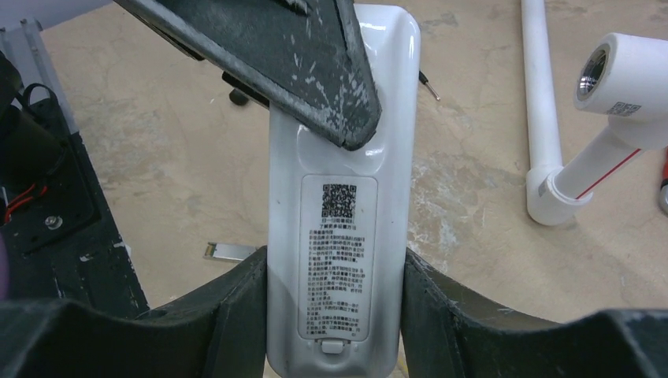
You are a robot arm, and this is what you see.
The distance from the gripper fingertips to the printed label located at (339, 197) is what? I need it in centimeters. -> 5.0
